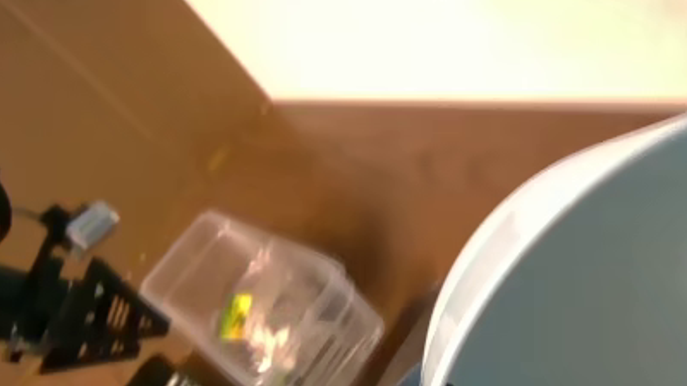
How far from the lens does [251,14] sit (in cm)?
93.7

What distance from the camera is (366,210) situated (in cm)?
71.1

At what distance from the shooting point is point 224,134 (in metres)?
1.12

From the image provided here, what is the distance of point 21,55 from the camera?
90.8cm

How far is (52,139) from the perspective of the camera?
0.94 metres

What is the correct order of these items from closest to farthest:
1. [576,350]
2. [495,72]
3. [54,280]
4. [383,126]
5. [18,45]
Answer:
[576,350] < [54,280] < [495,72] < [383,126] < [18,45]

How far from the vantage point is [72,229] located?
1.569ft

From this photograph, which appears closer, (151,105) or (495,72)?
(495,72)

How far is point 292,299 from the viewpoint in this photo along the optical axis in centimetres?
58.4

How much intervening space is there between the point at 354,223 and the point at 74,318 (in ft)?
1.17

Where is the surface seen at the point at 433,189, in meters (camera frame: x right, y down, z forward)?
(0.107, -0.004, 0.654)

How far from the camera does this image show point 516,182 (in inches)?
22.73

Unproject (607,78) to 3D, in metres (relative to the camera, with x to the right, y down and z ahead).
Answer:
(0.267, -0.117, 0.545)

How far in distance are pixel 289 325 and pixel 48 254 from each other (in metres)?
0.22

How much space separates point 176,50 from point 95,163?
244mm

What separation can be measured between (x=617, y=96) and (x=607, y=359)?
49.6 centimetres

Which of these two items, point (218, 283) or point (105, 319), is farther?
point (218, 283)

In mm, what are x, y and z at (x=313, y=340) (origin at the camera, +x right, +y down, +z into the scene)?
(-26, 129, 486)

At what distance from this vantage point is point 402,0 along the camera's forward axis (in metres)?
0.67

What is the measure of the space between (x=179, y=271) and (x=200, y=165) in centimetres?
40.0

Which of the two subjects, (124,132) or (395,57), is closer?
(395,57)

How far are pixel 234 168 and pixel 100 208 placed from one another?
544 mm

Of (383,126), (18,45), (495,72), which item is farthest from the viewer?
(18,45)
